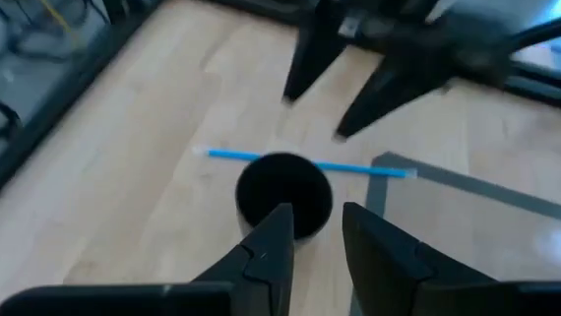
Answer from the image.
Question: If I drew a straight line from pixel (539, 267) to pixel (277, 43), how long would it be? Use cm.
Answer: 47.5 cm

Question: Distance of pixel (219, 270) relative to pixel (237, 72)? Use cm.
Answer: 44.5 cm

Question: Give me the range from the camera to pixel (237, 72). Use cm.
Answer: 47.9 cm

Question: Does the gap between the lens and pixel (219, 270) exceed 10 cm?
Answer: No

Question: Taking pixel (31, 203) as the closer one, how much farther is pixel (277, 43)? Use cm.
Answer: 17.9 cm

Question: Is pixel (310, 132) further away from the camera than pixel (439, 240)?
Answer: Yes

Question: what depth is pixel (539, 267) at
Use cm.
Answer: 37.7 cm

